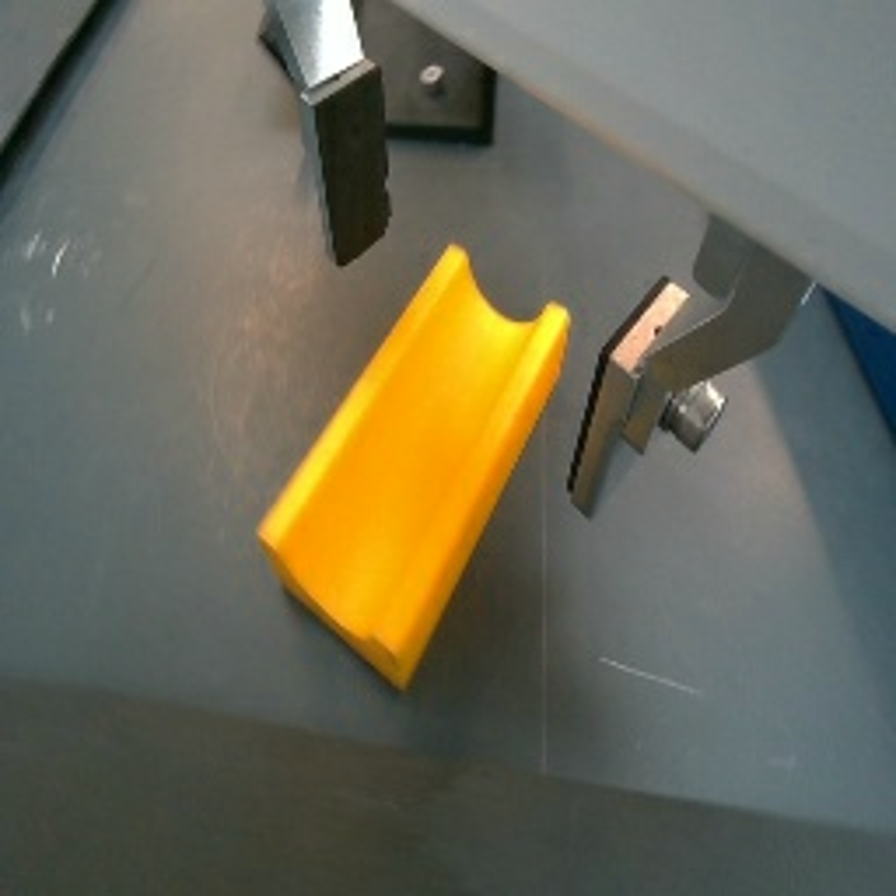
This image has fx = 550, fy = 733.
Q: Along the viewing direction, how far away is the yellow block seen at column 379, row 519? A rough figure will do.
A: Close to 16 cm.
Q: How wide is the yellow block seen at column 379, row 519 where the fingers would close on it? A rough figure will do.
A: It's about 5 cm across.
